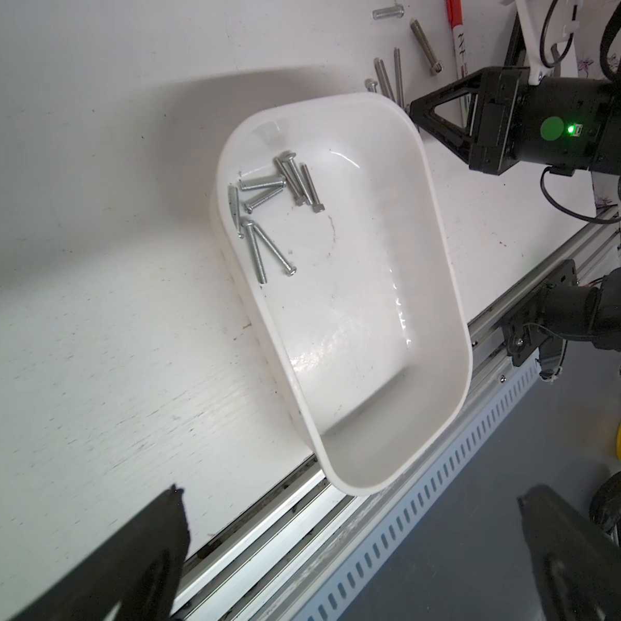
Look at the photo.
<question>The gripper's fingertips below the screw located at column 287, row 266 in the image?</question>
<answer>Yes.</answer>
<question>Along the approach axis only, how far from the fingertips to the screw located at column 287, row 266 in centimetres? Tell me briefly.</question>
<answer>About 18.3 centimeters along the axis.</answer>
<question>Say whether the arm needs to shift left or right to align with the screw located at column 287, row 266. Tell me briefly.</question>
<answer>left</answer>
